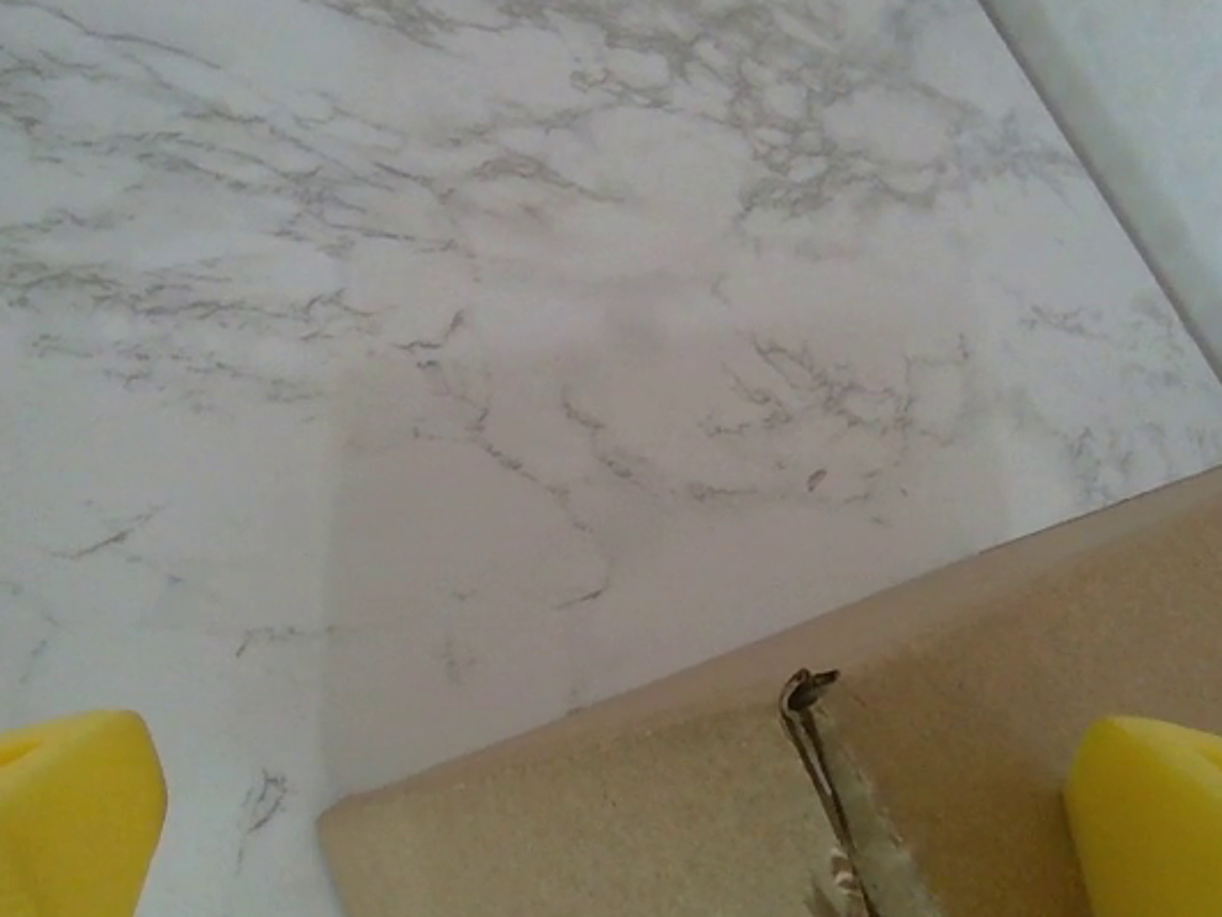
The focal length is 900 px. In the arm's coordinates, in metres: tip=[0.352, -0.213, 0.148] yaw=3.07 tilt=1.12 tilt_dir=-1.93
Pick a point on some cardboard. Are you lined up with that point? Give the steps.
Cardboard: pixel (600, 874)
Going straight down, the gripper lands at: (301, 884)
Offset right in the picture ~ 0.015 m
Offset up in the picture ~ -0.007 m
Picture right, in the arm's axes = (cos(yaw), sin(yaw)) = (cos(3.07), sin(3.07)) = (-0.997, 0.072)
Picture up, in the arm's axes = (-sin(yaw), cos(yaw)) = (-0.072, -0.997)
Move = offset right * picture right + offset up * picture up = 0.015 * (-0.997, 0.072) + (-0.007) * (-0.072, -0.997) = (-0.014, 0.008) m
Goal = tip + move = (0.352, -0.213) + (-0.014, 0.008) = (0.338, -0.205) m
Distance to move = sqrt((-0.014)**2 + 0.008**2) = 0.016 m
Lined up (within 0.02 m)? 0.016 < 0.02, so yes
